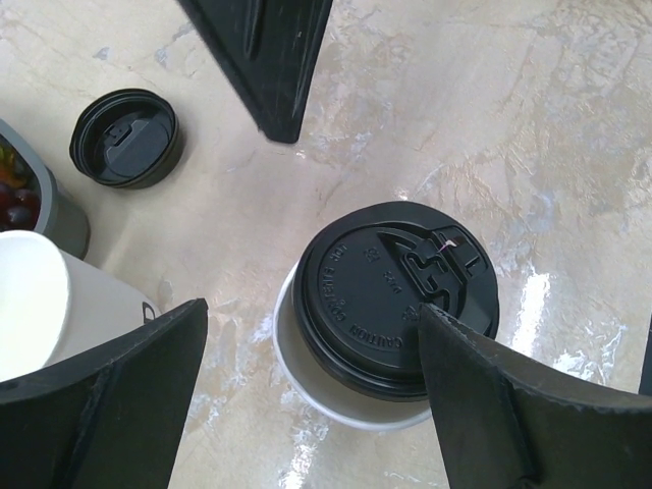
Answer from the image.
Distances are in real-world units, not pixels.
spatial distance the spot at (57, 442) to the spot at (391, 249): 5.2 inches.
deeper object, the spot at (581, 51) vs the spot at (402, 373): The spot at (581, 51).
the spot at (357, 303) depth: 6.4 inches.
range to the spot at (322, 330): 6.3 inches.
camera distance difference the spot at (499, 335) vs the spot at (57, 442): 7.8 inches.
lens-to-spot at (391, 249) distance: 6.8 inches.
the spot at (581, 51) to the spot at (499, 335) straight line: 9.6 inches.
